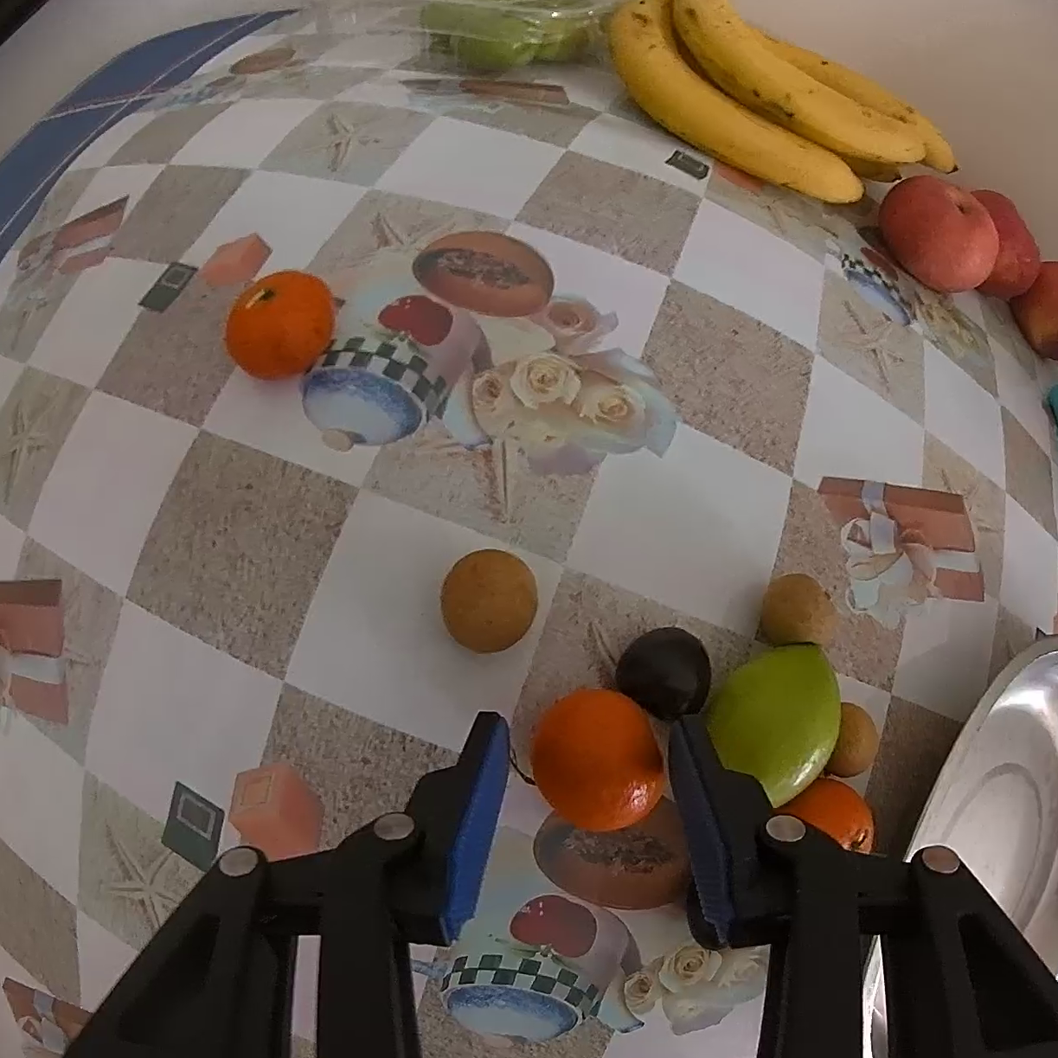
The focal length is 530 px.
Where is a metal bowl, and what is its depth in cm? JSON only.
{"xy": [1009, 826], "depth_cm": 18.6}
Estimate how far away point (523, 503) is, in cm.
15.9
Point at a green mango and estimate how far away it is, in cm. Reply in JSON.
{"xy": [773, 717], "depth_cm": 13.1}
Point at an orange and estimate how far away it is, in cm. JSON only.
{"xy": [596, 756], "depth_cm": 11.9}
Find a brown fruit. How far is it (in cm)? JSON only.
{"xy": [856, 748], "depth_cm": 14.6}
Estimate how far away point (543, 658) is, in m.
0.15
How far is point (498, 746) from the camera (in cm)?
10.2
